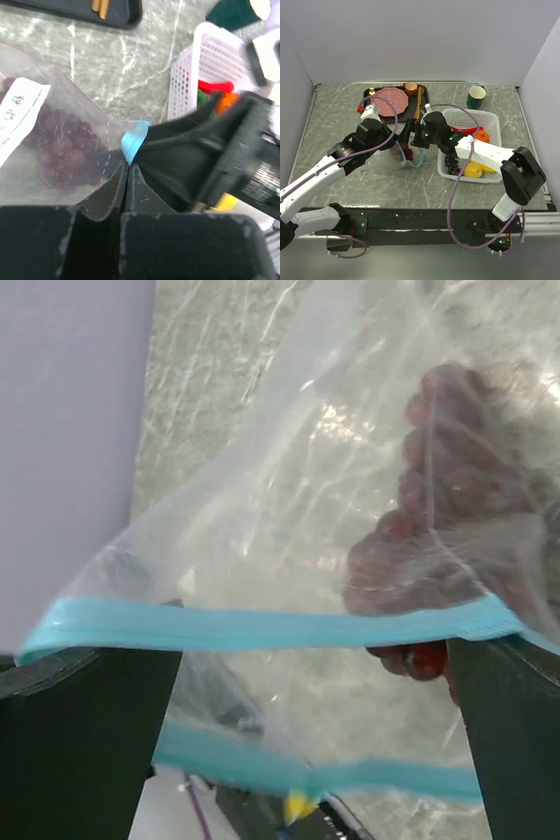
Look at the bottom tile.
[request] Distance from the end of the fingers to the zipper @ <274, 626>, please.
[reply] 3.6cm
